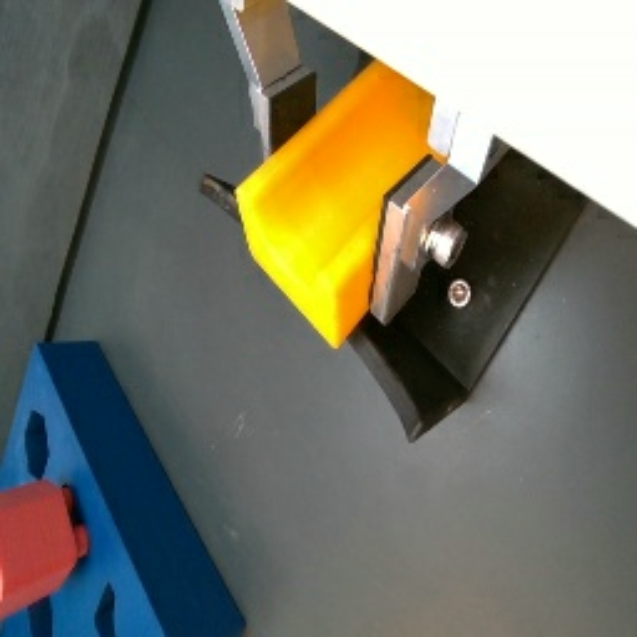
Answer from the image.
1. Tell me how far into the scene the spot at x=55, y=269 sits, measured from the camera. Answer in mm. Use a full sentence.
From the viewpoint of this photo, the spot at x=55, y=269 is 370 mm away.
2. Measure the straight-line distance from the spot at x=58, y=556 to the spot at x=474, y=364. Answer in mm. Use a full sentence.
A straight line from the spot at x=58, y=556 to the spot at x=474, y=364 would be 262 mm long.
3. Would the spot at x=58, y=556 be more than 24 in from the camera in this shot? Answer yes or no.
no
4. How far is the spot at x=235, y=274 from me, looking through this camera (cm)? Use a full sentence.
The spot at x=235, y=274 has a depth from the camera of 26.0 cm.
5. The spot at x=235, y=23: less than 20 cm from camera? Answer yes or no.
yes
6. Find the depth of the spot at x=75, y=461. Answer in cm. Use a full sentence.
The spot at x=75, y=461 appears at a camera distance of 27.3 cm.
